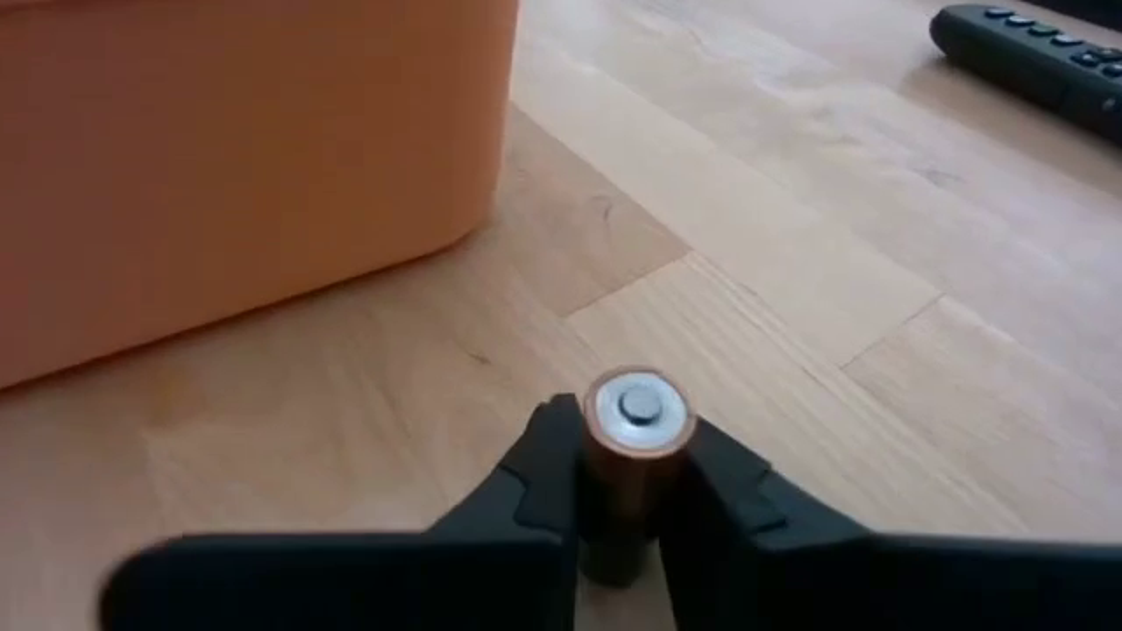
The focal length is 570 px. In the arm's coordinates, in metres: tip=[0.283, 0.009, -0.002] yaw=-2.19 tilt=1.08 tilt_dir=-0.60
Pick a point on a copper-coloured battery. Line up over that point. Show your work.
Copper-coloured battery: at (633, 418)
Where the gripper would land: (615, 453)
Offset right in the image ~ 0.000 m
Offset up in the image ~ -0.016 m, after correcting for the viewing angle (in raw pixels, the point is above the landing spot)
Image right, in the arm's axes = (cos(yaw), sin(yaw)) = (cos(-2.19), sin(-2.19)) = (-0.580, -0.814)
Image up, in the arm's axes = (-sin(yaw), cos(yaw)) = (0.814, -0.580)
Move = offset right * image right + offset up * image up = 0.000 * (-0.580, -0.814) + (-0.016) * (0.814, -0.580) = (-0.013, 0.009) m
New position = tip + move = (0.283, 0.009) + (-0.013, 0.009) = (0.270, 0.018) m
Length of the move = sqrt((-0.013)**2 + 0.009**2) = 0.016 m
Lined up before the move (within 0.02 m)? 0.016 < 0.02, so yes
